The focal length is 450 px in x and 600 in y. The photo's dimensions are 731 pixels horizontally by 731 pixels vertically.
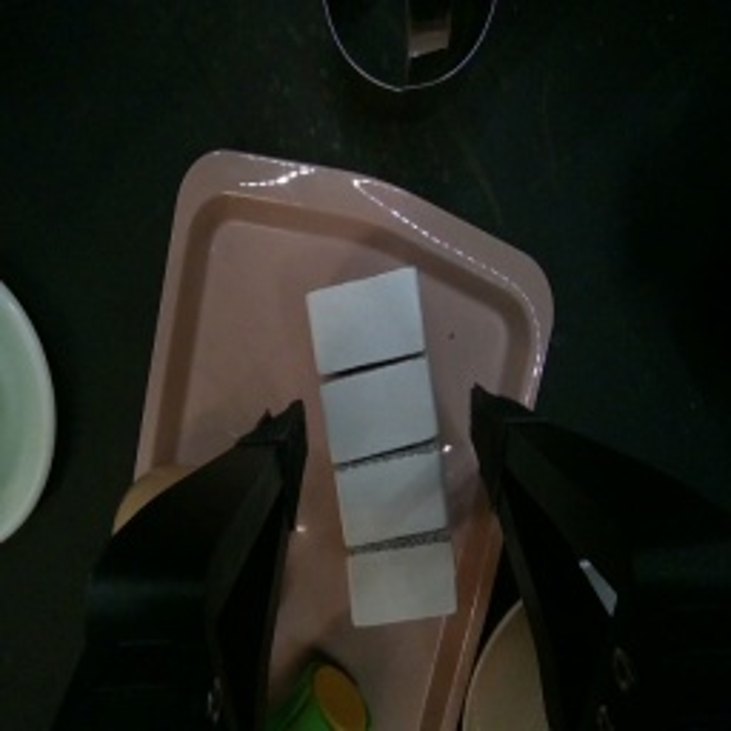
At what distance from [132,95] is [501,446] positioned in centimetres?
17.1

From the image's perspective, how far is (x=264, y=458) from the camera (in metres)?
0.105

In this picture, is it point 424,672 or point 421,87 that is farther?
point 424,672

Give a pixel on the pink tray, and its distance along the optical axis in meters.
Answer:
(246, 244), 0.177 meters

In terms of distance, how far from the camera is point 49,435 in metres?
0.176

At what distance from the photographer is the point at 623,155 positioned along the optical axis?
175mm

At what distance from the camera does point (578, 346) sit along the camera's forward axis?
0.589 ft

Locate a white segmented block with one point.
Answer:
(386, 429)

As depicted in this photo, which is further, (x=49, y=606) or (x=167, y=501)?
(x=49, y=606)

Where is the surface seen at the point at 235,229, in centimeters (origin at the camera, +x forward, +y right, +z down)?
(17.7, -5.2, -3.9)

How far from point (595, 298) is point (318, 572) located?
140 millimetres

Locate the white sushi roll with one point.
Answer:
[369, 324]

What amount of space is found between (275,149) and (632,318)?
0.151 meters

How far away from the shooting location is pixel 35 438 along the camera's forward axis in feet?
0.577

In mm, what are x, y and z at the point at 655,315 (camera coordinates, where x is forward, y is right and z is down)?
(178, 115, -14)

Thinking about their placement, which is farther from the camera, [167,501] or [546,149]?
[546,149]

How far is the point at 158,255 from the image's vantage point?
18.1cm

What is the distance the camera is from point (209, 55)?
0.175 metres

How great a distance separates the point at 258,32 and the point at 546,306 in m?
0.137

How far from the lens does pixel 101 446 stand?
187 millimetres
